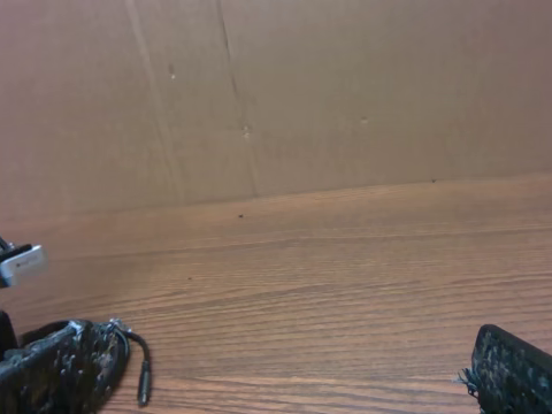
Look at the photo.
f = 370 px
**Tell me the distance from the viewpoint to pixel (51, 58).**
Around 62.4 centimetres

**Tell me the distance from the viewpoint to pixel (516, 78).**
Around 51.3 centimetres

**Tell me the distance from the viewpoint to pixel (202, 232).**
Around 57.7 centimetres

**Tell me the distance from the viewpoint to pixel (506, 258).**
Around 38.9 centimetres

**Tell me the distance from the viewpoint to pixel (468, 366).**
Around 28.3 centimetres

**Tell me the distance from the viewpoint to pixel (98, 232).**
Around 64.9 centimetres

